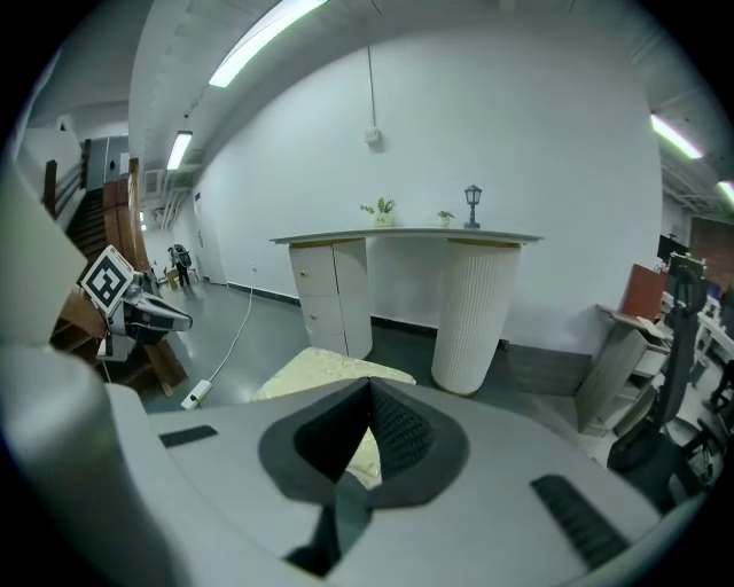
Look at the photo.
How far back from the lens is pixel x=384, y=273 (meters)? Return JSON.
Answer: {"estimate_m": 1.110}
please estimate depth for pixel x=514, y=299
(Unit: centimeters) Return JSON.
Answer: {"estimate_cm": 84.0}
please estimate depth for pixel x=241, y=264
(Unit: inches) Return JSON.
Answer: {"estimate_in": 76.2}
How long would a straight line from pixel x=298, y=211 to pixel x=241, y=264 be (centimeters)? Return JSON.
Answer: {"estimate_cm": 134.2}
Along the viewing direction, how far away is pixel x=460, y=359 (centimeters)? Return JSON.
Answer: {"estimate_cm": 61.4}
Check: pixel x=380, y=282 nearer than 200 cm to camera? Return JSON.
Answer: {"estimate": true}
